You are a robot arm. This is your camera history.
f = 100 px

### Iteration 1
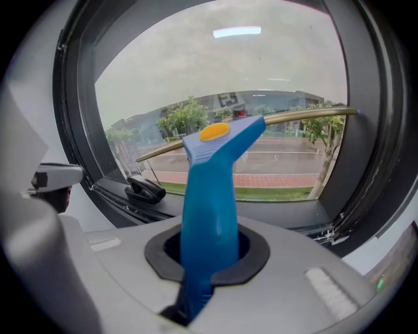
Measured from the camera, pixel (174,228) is 2.6 inches away.

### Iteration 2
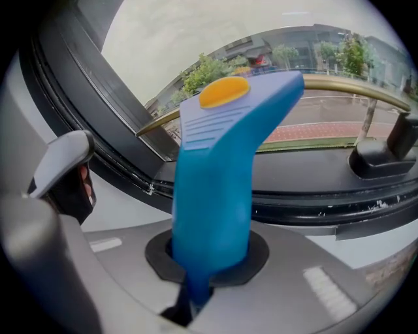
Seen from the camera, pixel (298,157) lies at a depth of 3.4 inches.
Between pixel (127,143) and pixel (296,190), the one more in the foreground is pixel (296,190).
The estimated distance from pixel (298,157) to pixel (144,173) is 10.5 inches.

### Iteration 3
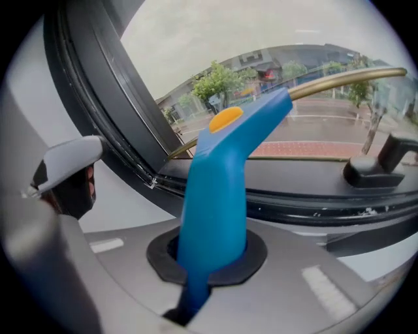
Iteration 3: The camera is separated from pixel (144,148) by 7.3 inches.
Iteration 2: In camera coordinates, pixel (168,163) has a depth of 8.6 inches.
